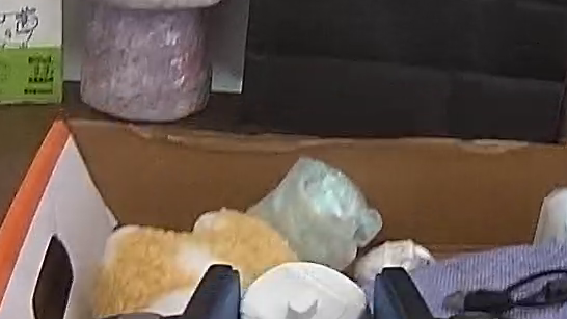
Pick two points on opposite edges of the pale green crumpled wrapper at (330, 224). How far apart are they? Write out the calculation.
Actual size ≈ 5.4 cm
Edge pixels: (283, 179), (359, 252)
Size in the image = √((359 - 283)² + (252 - 179)²) = 105 px
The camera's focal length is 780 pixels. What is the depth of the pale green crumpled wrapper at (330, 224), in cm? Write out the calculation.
Distance = focal length × actual size / size in the image = 780 × 5.4 / 105 = 40.1 cm
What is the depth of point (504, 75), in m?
0.598
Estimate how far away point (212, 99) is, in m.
0.659
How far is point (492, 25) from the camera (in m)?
0.586
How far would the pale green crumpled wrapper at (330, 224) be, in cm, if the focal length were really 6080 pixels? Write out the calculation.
Distance = focal length × actual size / size in the image = 6080 × 5.4 / 105 = 312.7 cm
